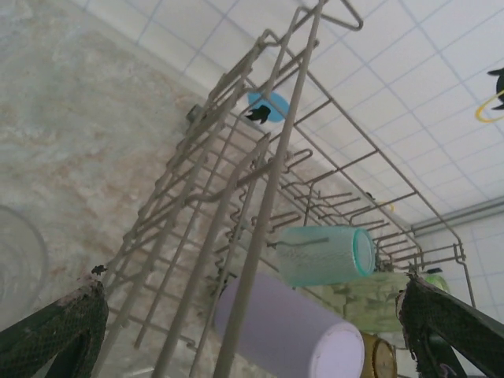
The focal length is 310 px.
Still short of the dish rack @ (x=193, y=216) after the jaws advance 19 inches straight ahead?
no
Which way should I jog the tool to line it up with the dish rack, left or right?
Left.
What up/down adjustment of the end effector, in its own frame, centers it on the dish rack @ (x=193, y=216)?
5.2 inches down.
